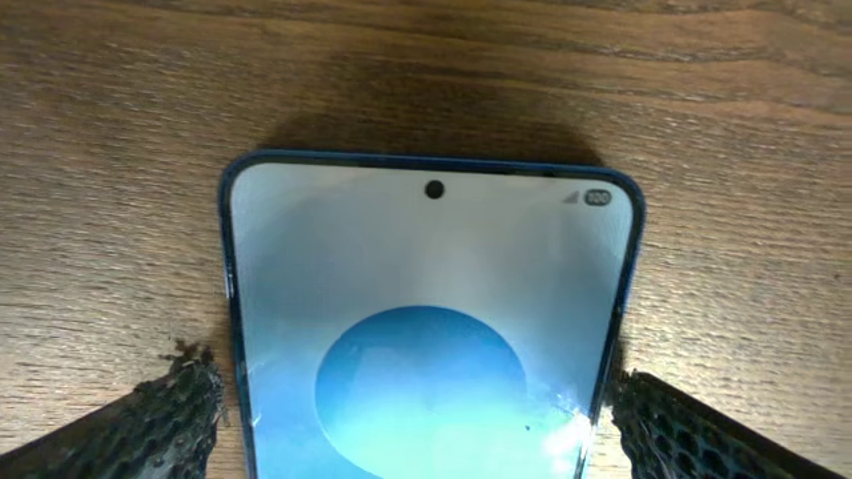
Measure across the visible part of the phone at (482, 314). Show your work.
Actual size ≈ 7.7 cm
Edges: (230, 314), (621, 314)
Size in the image = 621 - 230 = 391 px
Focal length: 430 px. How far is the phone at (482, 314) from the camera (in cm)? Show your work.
Depth = focal length · actual size / size in the image = 430 · 7.7 / 391 = 8.5 cm
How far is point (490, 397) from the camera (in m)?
0.090
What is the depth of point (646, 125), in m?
0.084
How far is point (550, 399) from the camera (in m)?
0.091
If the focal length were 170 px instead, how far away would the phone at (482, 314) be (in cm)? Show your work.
Depth = focal length · actual size / size in the image = 170 · 7.7 / 391 = 3.3 cm
